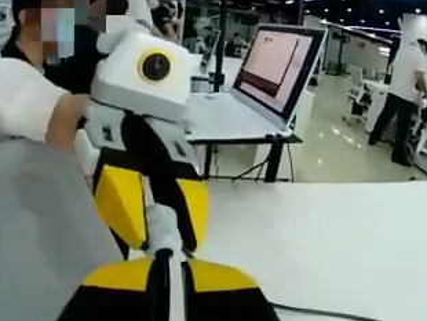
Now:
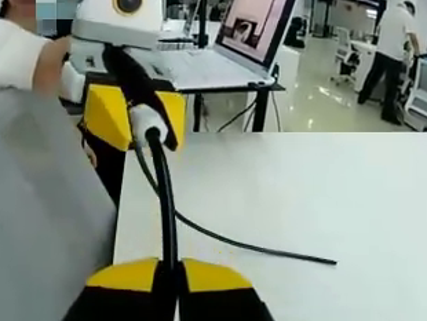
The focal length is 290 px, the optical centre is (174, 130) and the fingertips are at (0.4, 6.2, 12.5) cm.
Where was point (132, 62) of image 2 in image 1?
[154, 138]
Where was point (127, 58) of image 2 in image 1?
[148, 131]
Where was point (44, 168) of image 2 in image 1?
[54, 220]
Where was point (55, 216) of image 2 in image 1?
[62, 268]
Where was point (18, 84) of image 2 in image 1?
[31, 135]
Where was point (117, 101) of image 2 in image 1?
[133, 189]
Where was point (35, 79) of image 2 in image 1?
[48, 132]
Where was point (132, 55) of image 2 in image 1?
[155, 128]
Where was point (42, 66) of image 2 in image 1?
[56, 120]
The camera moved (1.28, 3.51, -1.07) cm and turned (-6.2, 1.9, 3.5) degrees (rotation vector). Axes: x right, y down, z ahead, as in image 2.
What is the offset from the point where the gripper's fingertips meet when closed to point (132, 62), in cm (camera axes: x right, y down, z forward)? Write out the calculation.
In image 1: (154, 138)
Lens distortion: small
Without the rotation = (154, 138) rotated by (6.2, -1.9, -3.5) degrees = (144, 108)
Disparity in y = 108 - 62 = 46 px
Pixels from centre = 108 - 130 = -22 px
Depth = (focal length * move down - pixels from centre * move ahead) / disparity = (290 * 3.51 - (-22) * (-1.07)) / 46 = (1017.9 - 23.54) / 46 = 994.36 / 46 = 21.6 cm
Right of the camera ≈ -3.2 cm
Down from the camera ≈ -5.3 cm
Offset = (right, down, depth) - fingertips = (-3.2, -5.3, 21.6) - (0.4, 6.2, 12.5) = (-3.6, -11.5, 9.1) cm
If I closed now, would that point be between the fingertips? no
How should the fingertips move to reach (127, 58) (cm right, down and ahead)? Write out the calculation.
In image 1: (148, 131)
Lens distortion: small
Without the rotation = (148, 131) rotated by (6.2, -1.9, -3.5) degrees = (137, 101)
Disparity in y = 101 - 58 = 43 px
Pixels from centre = 101 - 130 = -29 px
Depth = (focal length * move down - pixels from centre * move ahead) / disparity = (290 * 3.51 - (-29) * (-1.07)) / 43 = (1017.9 - 31.03) / 43 = 986.87 / 43 = 23.0 cm
Right of the camera ≈ -3.9 cm
Down from the camera ≈ -5.9 cm
Offset = (right, down, depth) - fingertips = (-3.9, -5.9, 23.0) - (0.4, 6.2, 12.5) = (-4.3, -12.1, 10.5) cm
If I closed now, would that point be between the fingertips? no
